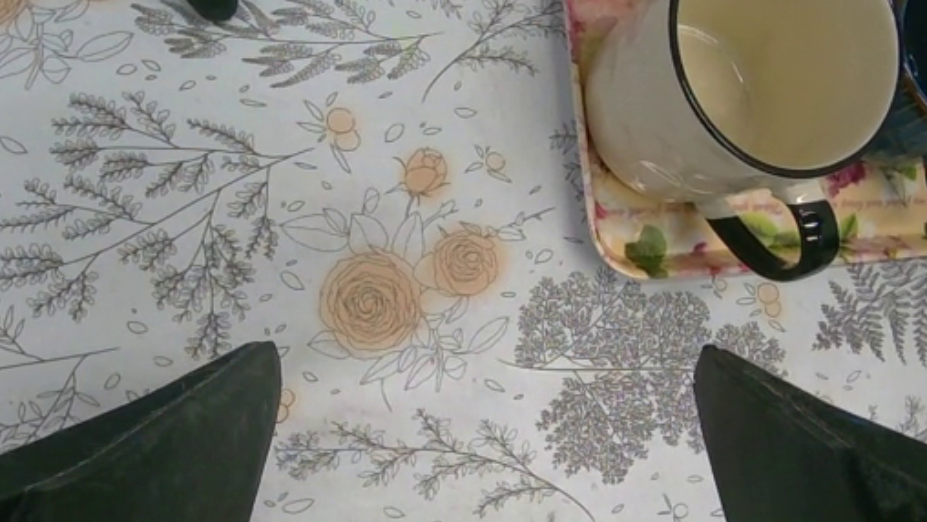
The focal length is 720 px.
(1) To slide the shiny black curved handle at [814, 216] to the horizontal centre of the photo, which way should it move, right or left?
Solution: left
(2) Looking through the wrist camera, on which side of the gripper would you find the shiny black curved handle at [814, 216]: left or right?
Solution: right
